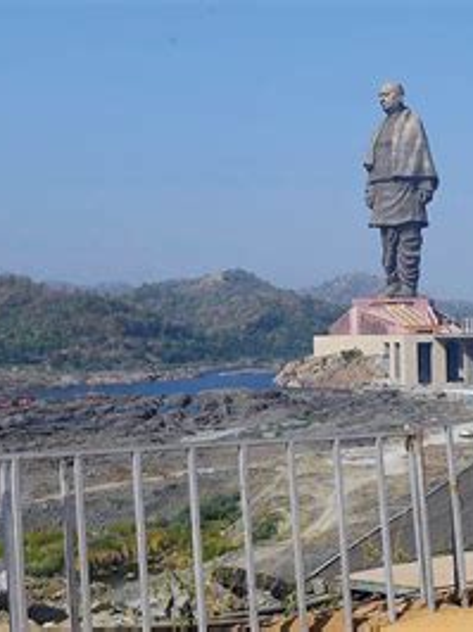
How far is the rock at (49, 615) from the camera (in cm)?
585.5
